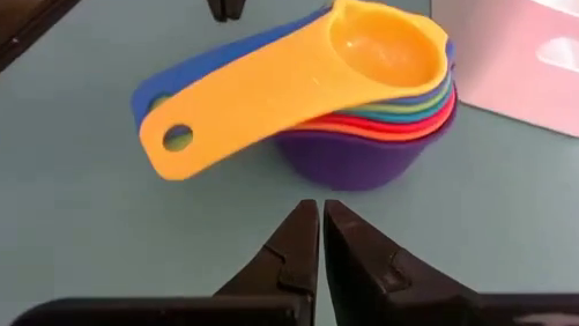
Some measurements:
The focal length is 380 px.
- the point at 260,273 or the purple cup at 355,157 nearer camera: The point at 260,273.
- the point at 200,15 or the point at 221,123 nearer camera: The point at 221,123.
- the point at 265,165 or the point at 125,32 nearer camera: The point at 265,165.
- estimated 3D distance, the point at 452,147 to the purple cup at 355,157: 9.8 cm.
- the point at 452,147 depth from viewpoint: 23.1 cm.
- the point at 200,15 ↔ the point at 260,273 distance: 23.3 cm.
